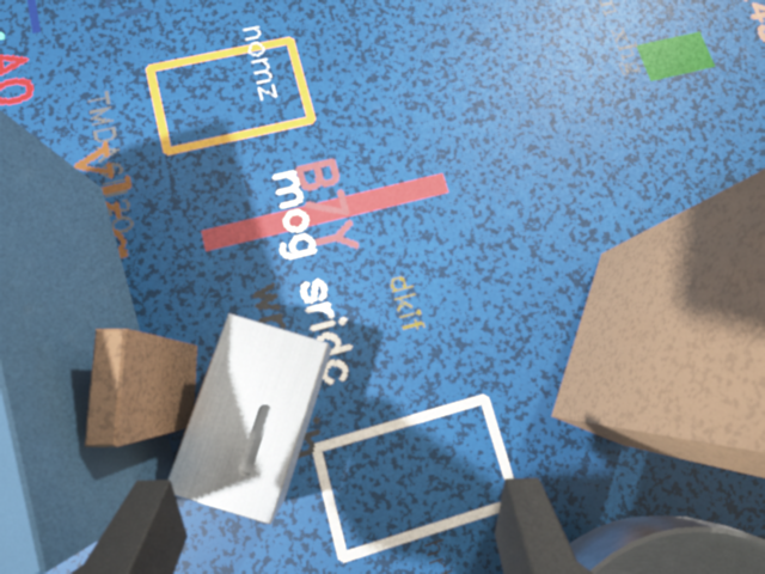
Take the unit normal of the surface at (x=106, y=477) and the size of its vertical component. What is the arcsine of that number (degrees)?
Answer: 0
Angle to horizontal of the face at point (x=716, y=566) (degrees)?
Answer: 56
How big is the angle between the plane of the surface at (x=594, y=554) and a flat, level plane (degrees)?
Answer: 88
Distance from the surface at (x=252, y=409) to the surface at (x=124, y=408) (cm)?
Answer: 4.3
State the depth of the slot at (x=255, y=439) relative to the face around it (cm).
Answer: 0.6
